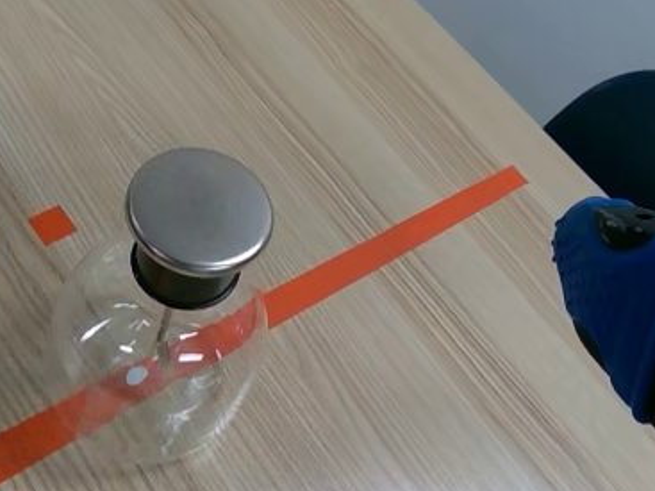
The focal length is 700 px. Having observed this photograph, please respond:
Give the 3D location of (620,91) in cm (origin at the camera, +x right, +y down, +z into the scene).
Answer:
(24.2, -12.7, 56.6)

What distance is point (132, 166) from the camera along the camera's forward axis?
41.9cm

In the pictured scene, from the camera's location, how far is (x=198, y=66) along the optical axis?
0.484m

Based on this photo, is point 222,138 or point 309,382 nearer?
point 309,382

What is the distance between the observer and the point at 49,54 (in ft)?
1.463

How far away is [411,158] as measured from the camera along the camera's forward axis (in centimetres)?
50.1

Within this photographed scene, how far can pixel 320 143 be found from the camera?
0.480m

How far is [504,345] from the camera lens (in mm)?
435

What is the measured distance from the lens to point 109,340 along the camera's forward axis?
0.281m

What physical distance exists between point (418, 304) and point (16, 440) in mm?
231

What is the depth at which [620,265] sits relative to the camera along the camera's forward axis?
9.4cm

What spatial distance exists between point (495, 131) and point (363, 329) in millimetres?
228

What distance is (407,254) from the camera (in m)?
0.450

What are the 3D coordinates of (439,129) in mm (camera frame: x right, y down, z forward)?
(86, -89, 529)

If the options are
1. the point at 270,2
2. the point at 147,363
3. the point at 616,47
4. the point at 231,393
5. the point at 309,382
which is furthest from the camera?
the point at 616,47

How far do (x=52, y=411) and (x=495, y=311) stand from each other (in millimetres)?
265

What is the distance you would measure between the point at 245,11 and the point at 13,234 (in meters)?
0.260

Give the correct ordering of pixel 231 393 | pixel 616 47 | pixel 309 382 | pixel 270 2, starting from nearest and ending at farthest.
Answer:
pixel 231 393
pixel 309 382
pixel 270 2
pixel 616 47

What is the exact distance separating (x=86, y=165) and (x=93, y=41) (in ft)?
0.351

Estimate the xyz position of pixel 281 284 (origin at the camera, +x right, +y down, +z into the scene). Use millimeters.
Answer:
(-27, 22, 406)

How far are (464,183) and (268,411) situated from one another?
233 mm

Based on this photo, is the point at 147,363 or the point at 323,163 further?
the point at 323,163

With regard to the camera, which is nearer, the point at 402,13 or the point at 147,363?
the point at 147,363
